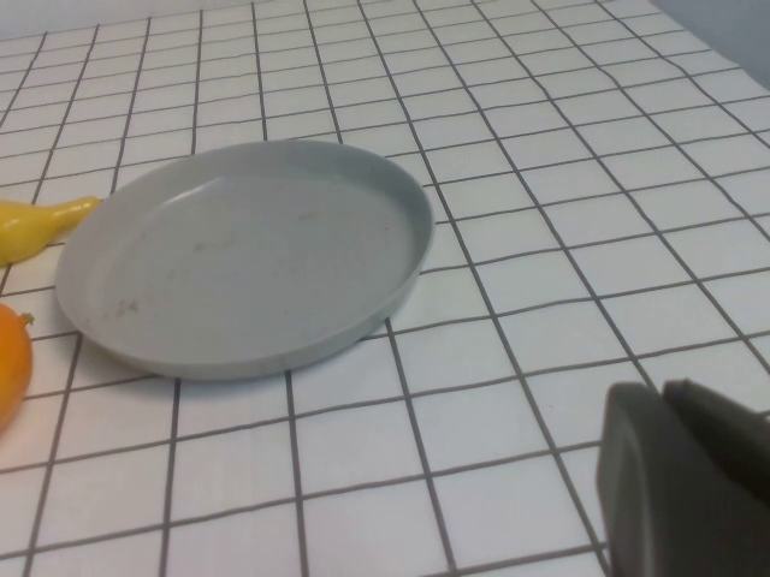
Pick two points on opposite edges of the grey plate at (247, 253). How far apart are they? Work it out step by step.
Actual size ≈ 19.4 cm
Opposite edges: (60, 306), (432, 217)
Size in the image = √((432 − 60)² + (306 − 217)²) = 382 px
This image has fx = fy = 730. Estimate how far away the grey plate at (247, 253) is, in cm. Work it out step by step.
Distance = focal length × actual size ÷ size in the image = 730 × 19.4 ÷ 382 = 37.1 cm
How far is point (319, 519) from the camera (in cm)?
27.4
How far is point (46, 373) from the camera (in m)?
0.348
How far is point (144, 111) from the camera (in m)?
0.576
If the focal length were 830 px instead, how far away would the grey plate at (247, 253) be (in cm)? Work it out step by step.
Distance = focal length × actual size ÷ size in the image = 830 × 19.4 ÷ 382 = 42.2 cm
